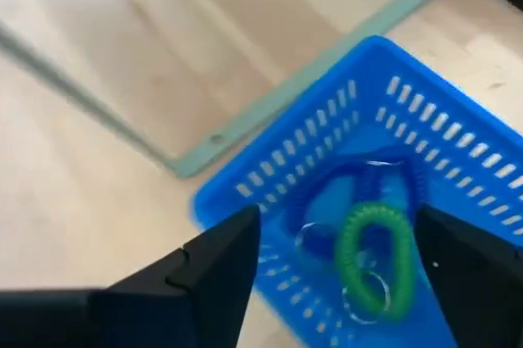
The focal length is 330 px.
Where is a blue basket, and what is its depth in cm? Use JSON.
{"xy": [380, 103], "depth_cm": 17.6}
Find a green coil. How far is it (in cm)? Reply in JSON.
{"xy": [369, 212], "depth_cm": 15.2}
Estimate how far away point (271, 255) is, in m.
0.162
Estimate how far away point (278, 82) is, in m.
0.213
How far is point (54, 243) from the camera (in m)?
0.186
